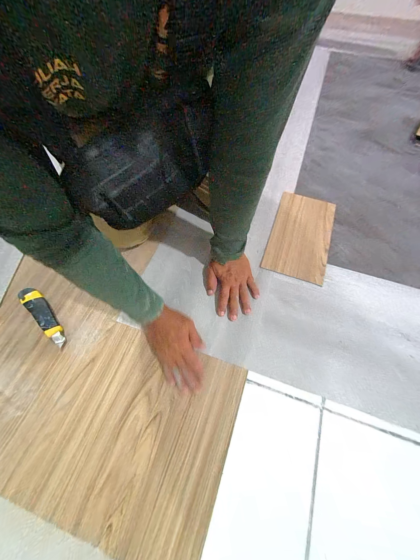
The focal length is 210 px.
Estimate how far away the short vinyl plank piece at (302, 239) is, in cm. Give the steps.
Edge pixels: (315, 199), (290, 276)
True size parallel to the image plane ≈ 22.0 cm
Size in pixels = √((315 − 290)² + (276 − 199)²) = 81 px
Distance = focal length × true size / size in pixels = 210 × 22.0 / 81 = 57.0 cm
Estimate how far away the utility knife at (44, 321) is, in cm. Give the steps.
Edge pixels: (23, 289), (65, 343)
True size parallel to the image plane ≈ 15.2 cm
Size in pixels = √((65 − 23)² + (343 − 289)²) = 68 px
Distance = focal length × true size / size in pixels = 210 × 15.2 / 68 = 46.9 cm
